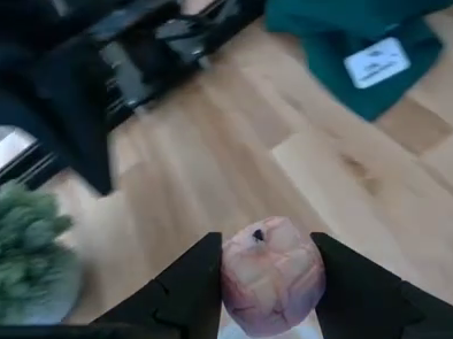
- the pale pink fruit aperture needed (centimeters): 2.7
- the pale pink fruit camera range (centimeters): 8.8
